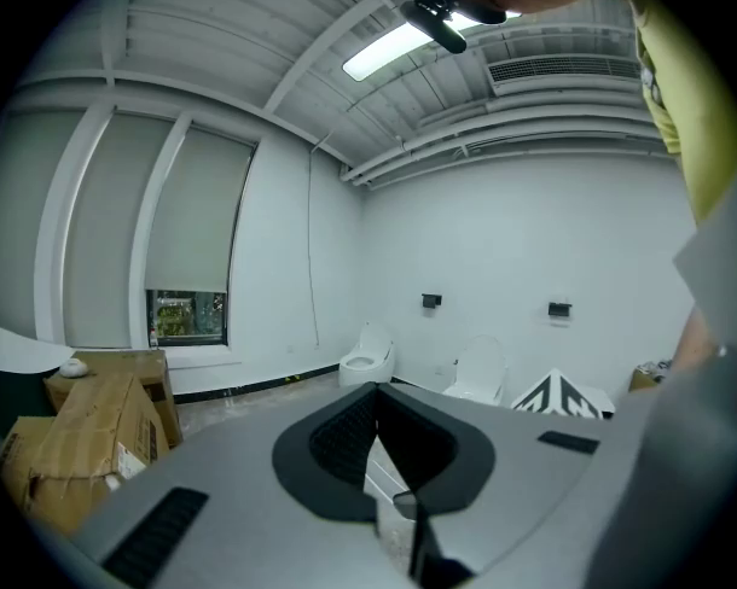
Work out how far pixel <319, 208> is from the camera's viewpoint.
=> I'd say 1.976 metres.
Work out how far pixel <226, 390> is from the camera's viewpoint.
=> I'd say 1.296 metres.
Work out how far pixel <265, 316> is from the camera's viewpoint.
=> I'd say 1.613 metres.
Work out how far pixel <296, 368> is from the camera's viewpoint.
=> I'd say 1.849 metres.
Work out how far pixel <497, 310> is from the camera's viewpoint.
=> I'd say 1.401 metres.
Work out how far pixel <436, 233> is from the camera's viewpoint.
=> I'd say 1.780 metres.
